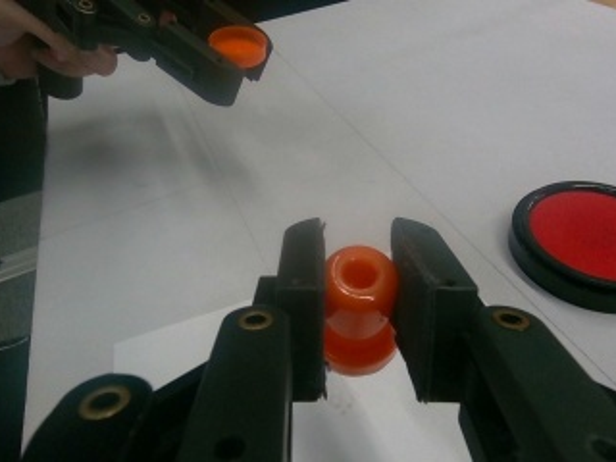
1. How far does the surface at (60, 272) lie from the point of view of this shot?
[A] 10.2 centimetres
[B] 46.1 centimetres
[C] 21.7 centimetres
[C]
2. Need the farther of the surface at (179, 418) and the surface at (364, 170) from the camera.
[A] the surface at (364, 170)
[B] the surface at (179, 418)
[A]
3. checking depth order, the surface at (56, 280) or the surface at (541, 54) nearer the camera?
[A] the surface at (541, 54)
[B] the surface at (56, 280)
[B]
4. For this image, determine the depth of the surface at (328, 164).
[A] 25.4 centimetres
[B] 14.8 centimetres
[A]
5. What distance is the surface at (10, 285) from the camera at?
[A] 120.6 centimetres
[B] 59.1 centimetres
[A]
